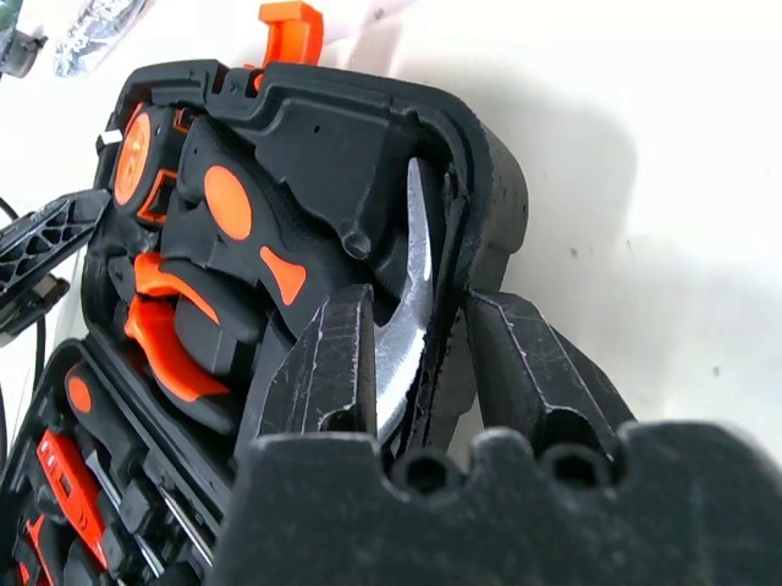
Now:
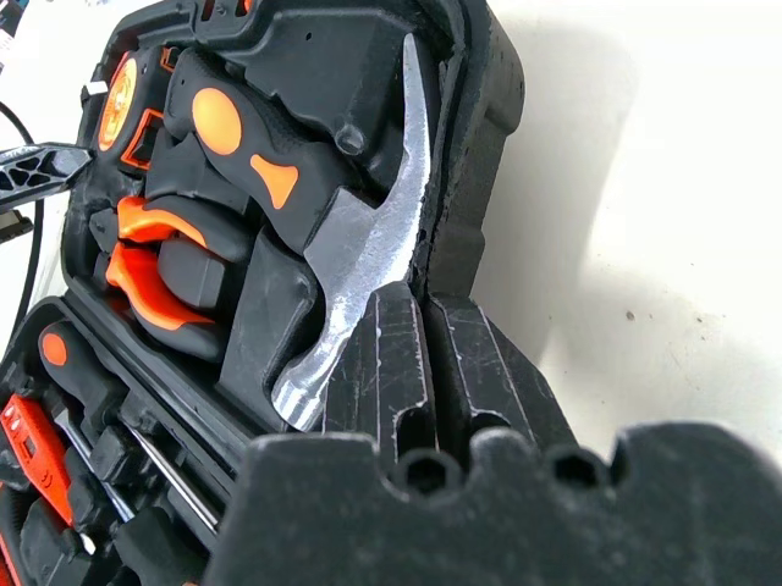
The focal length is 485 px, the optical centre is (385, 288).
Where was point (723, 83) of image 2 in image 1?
[611, 46]
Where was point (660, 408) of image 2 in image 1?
[603, 312]
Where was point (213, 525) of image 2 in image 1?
hidden
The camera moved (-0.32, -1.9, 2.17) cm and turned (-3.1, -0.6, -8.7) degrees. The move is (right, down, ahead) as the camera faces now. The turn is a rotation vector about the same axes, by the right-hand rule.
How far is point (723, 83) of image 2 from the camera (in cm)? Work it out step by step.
In image 1: (611, 46)
Lens distortion: small
Corrected for the turn = (611, 46) rotated by (3.1, 0.6, 8.7) degrees = (661, 50)
Parallax in x = 661 - 723 = -62 px
Pixels from centre = 661 - 385 = 276 px
Depth = (focal length * move right - pixels from centre * move ahead) / parallax = (485 * (-0.32) - 276 * 2.17) / (-62) = (-155.2 - 598.92) / (-62) = -754.12 / (-62) = 12.2 cm
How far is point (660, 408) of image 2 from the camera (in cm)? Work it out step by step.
In image 1: (603, 312)
Lens distortion: small
Corrected for the turn = (603, 312) rotated by (3.1, 0.6, 8.7) degrees = (604, 319)
Parallax in y = 319 - 408 = -89 px
Pixels from centre = 319 - 288 = 31 px
Depth = (focal length * move down - pixels from centre * move ahead) / parallax = (485 * (-1.9) - 31 * 2.17) / (-89) = (-921.5 - 67.27) / (-89) = -988.77 / (-89) = 11.1 cm
